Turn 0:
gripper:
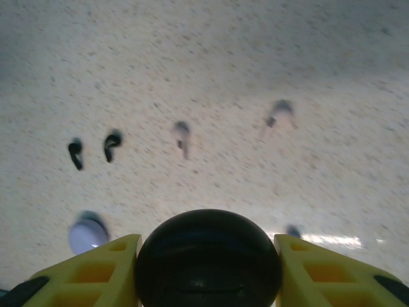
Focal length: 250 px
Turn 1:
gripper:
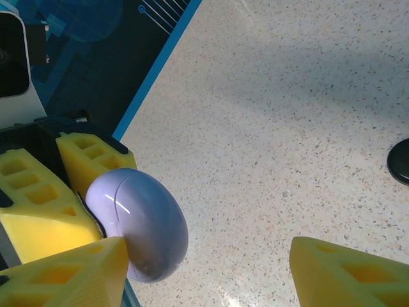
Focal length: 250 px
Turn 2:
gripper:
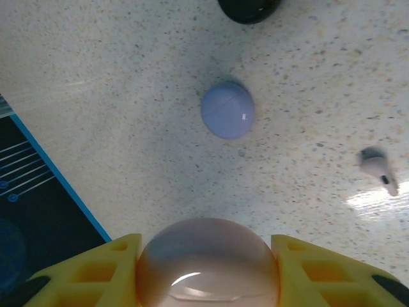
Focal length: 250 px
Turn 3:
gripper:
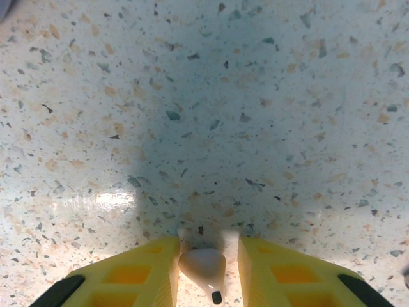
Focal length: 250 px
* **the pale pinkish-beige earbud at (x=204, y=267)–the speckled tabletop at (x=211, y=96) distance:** 6 centimetres
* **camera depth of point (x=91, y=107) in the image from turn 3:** 8 centimetres
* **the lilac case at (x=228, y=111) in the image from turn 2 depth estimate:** 20 centimetres
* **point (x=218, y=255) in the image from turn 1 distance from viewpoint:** 35 centimetres
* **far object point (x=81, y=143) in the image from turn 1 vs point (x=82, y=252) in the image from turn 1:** Point (x=81, y=143) in the image from turn 1
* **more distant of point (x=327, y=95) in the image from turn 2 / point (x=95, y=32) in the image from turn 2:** Point (x=95, y=32) in the image from turn 2
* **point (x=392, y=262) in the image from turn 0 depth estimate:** 19 centimetres
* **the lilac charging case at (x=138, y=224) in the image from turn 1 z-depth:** 9 centimetres
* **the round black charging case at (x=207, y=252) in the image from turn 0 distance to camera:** 7 centimetres
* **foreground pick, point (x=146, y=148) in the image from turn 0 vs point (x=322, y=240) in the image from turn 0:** Point (x=322, y=240) in the image from turn 0
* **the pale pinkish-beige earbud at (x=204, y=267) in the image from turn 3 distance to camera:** 8 centimetres
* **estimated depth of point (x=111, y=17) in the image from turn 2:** 26 centimetres
